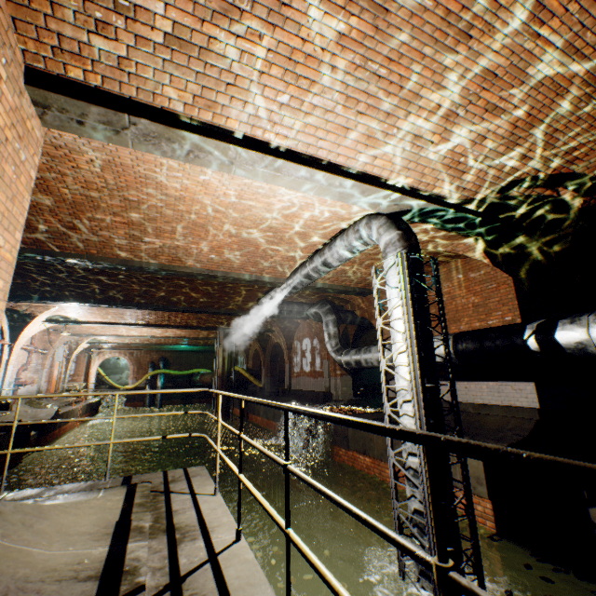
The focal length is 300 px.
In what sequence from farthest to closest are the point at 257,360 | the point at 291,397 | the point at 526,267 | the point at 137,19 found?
the point at 257,360
the point at 291,397
the point at 526,267
the point at 137,19

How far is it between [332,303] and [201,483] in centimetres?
1015

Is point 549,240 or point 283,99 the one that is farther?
point 549,240

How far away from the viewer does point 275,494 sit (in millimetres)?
14227

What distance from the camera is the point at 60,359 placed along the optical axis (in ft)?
69.4

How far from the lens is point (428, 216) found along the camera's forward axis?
547 cm

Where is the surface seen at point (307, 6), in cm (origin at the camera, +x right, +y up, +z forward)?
(9, 263, 269)

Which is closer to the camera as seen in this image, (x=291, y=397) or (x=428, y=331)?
(x=428, y=331)

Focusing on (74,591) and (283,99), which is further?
(283,99)

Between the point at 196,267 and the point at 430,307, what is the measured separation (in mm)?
7328

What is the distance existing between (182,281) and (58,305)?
7399mm

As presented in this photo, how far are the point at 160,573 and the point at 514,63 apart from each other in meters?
5.97

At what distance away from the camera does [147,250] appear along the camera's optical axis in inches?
286

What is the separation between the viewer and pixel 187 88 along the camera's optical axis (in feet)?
10.5

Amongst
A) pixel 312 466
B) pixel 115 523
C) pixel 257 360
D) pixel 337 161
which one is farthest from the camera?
pixel 257 360

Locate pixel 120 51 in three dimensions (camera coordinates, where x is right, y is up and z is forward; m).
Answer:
(-1.70, 2.36, 2.85)

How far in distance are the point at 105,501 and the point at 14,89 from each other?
434cm

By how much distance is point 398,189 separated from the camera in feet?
15.7

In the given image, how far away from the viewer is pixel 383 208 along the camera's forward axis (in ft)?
16.9

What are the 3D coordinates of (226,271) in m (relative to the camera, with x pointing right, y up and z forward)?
(-2.03, 0.76, 8.50)

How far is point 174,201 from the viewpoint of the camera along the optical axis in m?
5.66

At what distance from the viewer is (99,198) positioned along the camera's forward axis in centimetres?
554

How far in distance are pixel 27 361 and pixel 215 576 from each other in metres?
19.5
